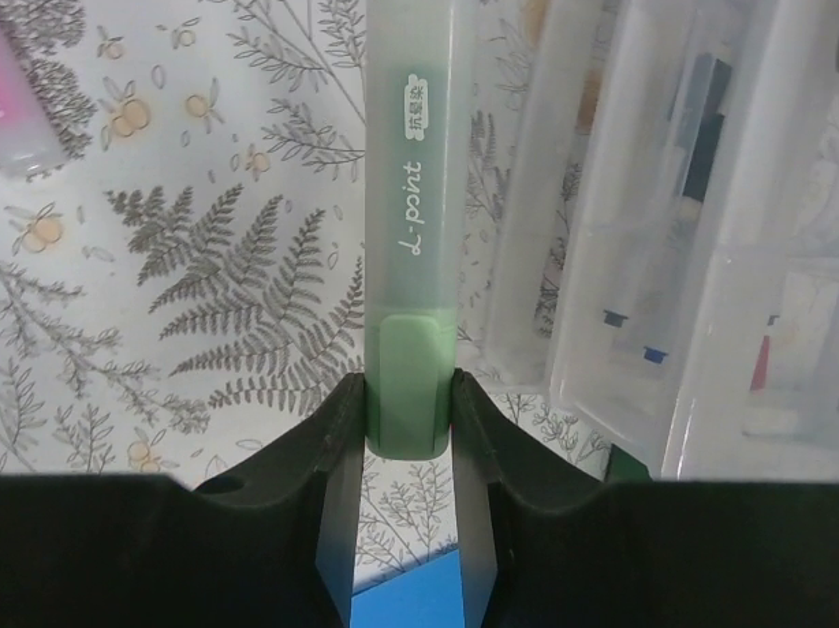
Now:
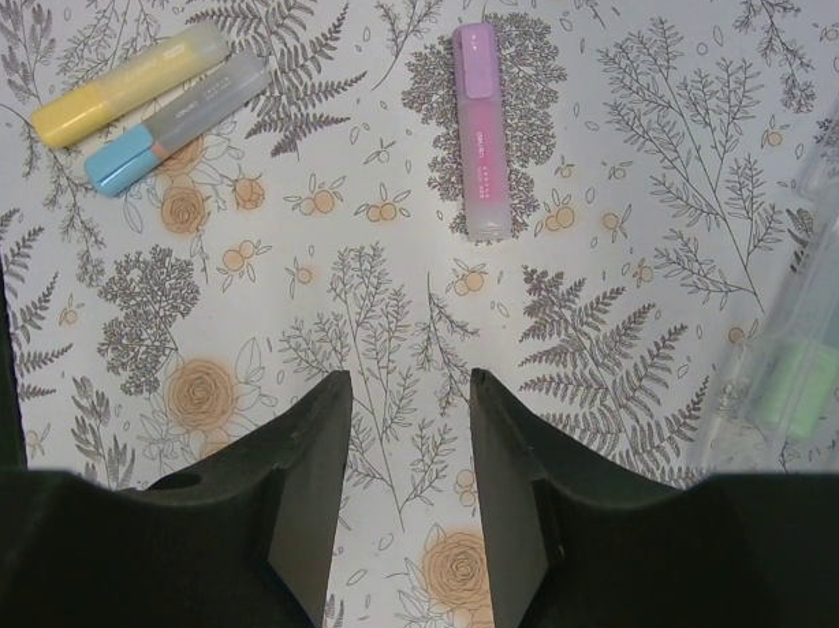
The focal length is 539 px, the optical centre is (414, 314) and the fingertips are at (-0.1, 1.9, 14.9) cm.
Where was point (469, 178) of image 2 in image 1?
out of view
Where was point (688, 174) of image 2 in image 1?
[272, 21]
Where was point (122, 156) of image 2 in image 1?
out of view
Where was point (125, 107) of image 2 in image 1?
out of view
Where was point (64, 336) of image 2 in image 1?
out of view
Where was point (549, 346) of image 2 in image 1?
[177, 279]
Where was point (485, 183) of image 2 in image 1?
out of view
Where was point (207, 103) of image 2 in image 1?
out of view
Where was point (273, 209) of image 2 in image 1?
out of view
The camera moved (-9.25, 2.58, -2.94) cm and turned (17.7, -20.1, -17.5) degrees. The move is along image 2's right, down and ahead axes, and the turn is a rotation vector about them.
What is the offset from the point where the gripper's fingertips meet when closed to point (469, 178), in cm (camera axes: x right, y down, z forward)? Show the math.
In image 1: out of view, so can't triangulate
Estimated depth ≈ 28.3 cm
Right of the camera = (x − centre x) × depth ÷ focal length = (469 − 414) × 28.3 ÷ 539 = 2.9 cm
Down from the camera = (y − centre y) × depth ÷ focal length = (178 − 314) × 28.3 ÷ 539 = -7.1 cm
From the fingertips = (right, down, depth) − fingertips = (2.9, -7.1, 28.3) − (-0.1, 1.9, 14.9) = (3.0, -9.0, 13.4) cm
Between the fingers? no
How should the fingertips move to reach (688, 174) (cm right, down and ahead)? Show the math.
In image 1: (272, 21)
Lens distortion: small
Without the rotation = (272, 21) rotated by (-17.7, 20.1, 17.5) degrees = (528, 213)
Shift in x = 528 − 688 = -160 px
Pixels from centre = 528 − 414 = 114 px
Depth = (focal length × move right − pixels from centre × move ahead) ÷ shift = (539 × (-9.25) − 114 × (-2.94)) ÷ (-160) = (-4985.75 − (-335.16)) ÷ (-160) = -4650.59 ÷ (-160) = 29.1 cm
Right of the camera ≈ 14.9 cm
Down from the camera ≈ -7.7 cm
From the fingertips = (right, down, depth) − fingertips = (14.9, -7.7, 29.1) − (-0.1, 1.9, 14.9) = (15.0, -9.6, 14.2) cm
Between the fingers? no
